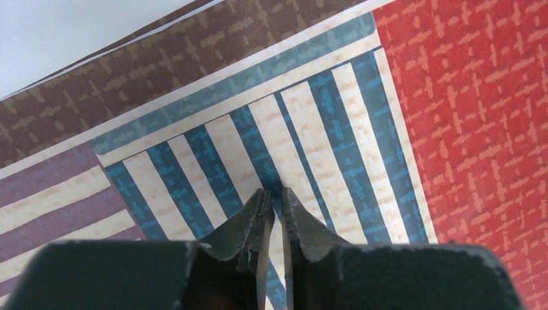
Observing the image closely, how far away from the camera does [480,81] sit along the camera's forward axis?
0.143 meters

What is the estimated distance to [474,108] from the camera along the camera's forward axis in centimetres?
14.6

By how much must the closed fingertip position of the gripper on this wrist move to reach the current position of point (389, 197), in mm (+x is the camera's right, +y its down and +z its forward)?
(63, 4, 5)

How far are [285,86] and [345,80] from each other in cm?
2.9

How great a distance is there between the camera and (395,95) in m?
0.140

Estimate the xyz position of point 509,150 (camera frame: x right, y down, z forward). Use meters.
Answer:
(0.129, -0.004, 0.154)

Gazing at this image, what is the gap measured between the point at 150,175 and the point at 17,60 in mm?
79

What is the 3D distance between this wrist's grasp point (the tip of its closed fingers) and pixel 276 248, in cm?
3.3

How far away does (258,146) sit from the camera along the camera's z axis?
142mm

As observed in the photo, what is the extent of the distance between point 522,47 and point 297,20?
115mm

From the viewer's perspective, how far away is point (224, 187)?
147 mm

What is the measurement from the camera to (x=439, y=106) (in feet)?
0.475

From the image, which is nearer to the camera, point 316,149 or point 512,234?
point 316,149

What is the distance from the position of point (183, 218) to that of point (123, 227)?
34 mm

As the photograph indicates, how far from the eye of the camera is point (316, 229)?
0.087 metres

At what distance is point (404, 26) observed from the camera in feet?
0.435

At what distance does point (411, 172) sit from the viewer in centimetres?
15.2

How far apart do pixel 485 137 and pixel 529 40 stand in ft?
0.168

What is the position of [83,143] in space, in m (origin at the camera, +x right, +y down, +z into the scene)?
(-0.099, -0.007, 0.141)

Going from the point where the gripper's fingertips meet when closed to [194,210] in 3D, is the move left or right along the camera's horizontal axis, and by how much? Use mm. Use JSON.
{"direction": "left", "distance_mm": 43}

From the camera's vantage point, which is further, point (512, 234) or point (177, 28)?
point (512, 234)

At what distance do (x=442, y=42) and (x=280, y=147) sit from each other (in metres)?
0.095

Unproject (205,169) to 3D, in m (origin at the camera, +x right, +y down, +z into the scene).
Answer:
(-0.037, 0.006, 0.144)

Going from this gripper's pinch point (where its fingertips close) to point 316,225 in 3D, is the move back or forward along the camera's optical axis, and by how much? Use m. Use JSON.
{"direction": "back", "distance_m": 0.058}
